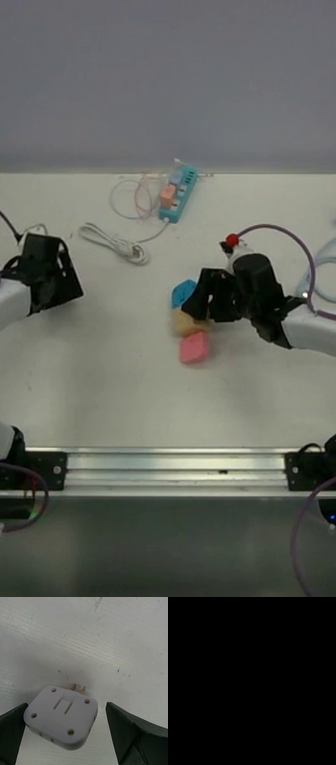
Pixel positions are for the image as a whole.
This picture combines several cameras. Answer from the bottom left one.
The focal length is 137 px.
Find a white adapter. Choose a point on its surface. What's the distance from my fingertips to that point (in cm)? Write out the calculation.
Where the fingertips would meet: pixel (67, 704), depth ≈ 14.8 cm
White adapter: pixel (62, 716), depth ≈ 12.0 cm
Ahead = object depth − fingertip depth = 12.0 − 14.8 = -2.8 cm
Right of the fingertips ≈ -0.3 cm
Down from the fingertips ≈ 0.6 cm
Distance = √(ahead² + right² + down²) = √((-2.8)² + (-0.3)² + 0.6²) = 2.9 cm
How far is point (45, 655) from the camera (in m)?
0.157
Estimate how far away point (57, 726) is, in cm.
11.3
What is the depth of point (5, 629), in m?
0.143
